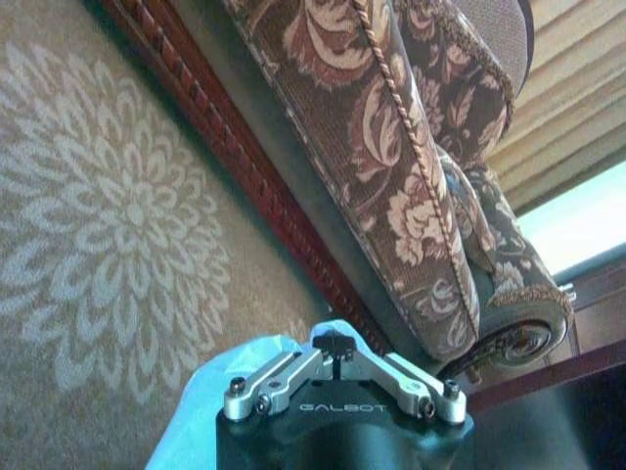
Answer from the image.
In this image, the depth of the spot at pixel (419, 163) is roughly 64 centimetres.
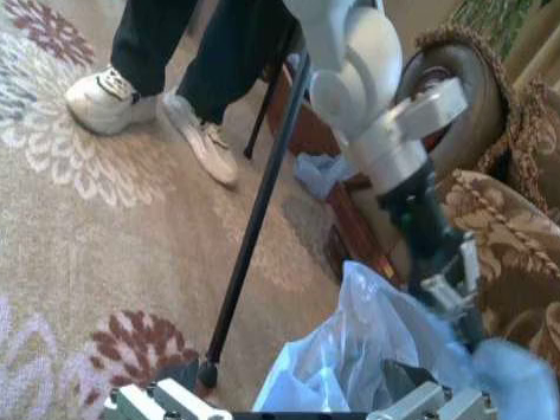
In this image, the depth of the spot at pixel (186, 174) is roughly 101 centimetres.
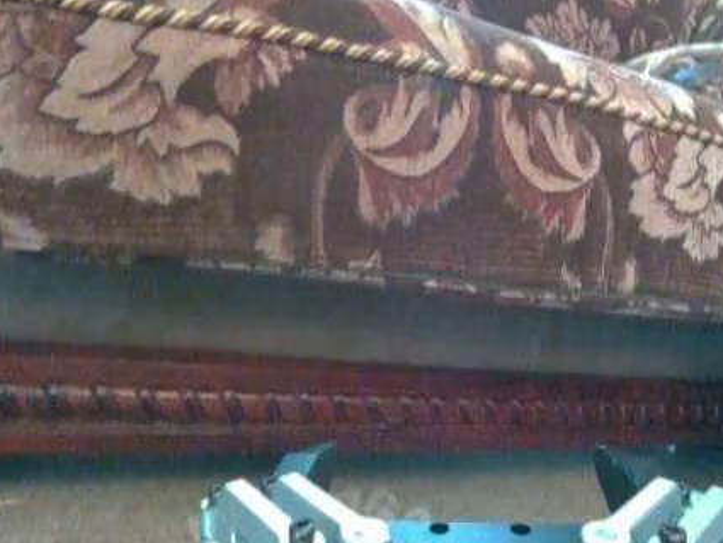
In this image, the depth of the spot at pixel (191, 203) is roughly 49 centimetres.
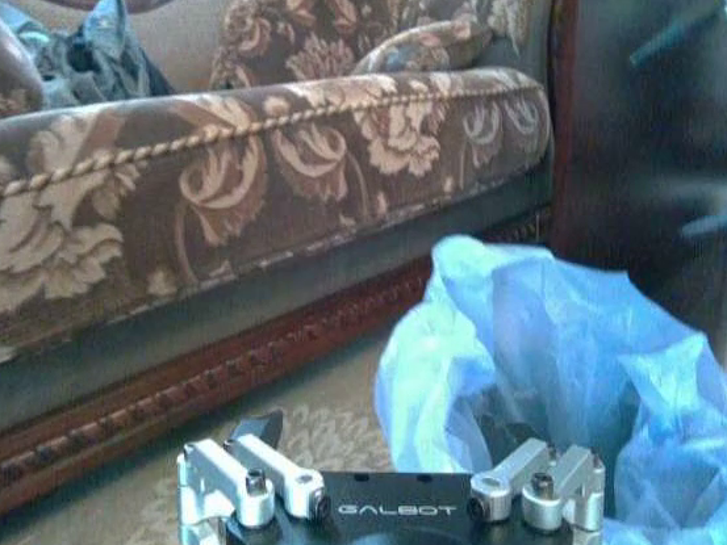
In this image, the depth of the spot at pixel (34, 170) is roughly 52 centimetres.
